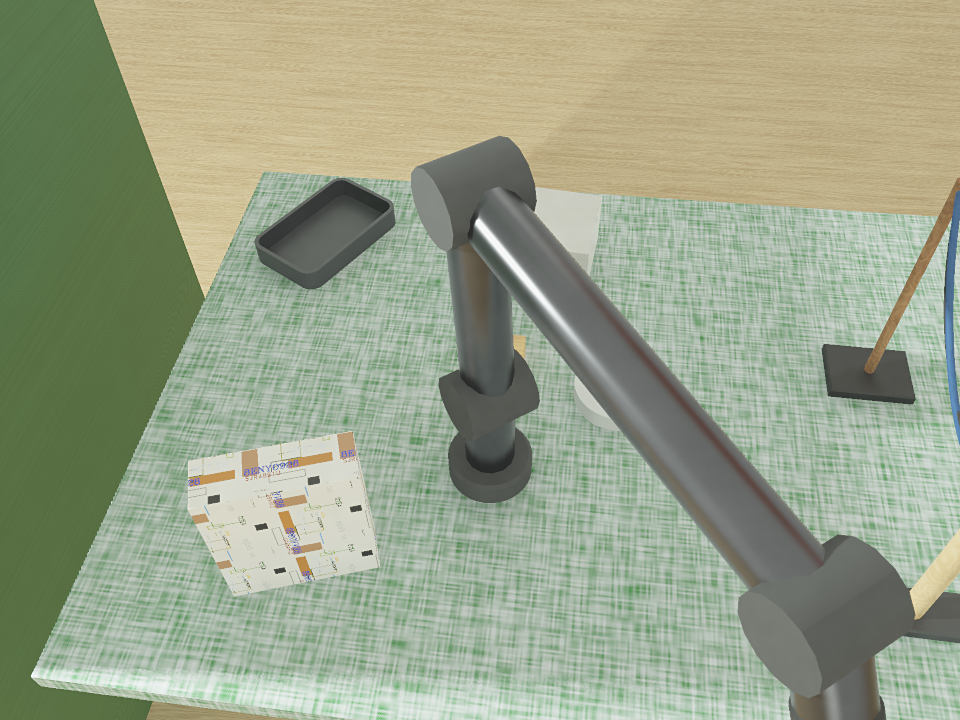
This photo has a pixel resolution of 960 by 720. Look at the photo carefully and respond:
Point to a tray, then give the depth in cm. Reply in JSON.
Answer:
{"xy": [325, 233], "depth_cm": 131.4}

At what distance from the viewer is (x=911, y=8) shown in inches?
123.97

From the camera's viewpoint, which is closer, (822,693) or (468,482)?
(822,693)

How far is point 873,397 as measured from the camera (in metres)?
1.09

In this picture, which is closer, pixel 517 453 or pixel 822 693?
pixel 822 693

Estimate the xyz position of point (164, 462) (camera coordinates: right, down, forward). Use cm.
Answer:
(-38.0, 12.3, 105.9)

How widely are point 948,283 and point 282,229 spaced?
0.88m

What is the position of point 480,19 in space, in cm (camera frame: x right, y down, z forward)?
(0.2, -122.4, 316.3)

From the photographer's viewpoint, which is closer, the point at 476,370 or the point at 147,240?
the point at 476,370

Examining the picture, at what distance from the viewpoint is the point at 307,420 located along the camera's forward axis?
1.09 m

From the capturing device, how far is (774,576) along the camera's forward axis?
1.877 ft

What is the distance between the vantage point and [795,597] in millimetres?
551

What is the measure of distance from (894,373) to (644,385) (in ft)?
2.04

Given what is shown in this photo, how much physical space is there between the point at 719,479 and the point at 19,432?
0.95 metres

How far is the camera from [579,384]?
109.2 cm

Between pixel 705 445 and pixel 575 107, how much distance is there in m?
2.36

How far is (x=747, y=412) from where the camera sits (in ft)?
3.57

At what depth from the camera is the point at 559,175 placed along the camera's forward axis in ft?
8.47
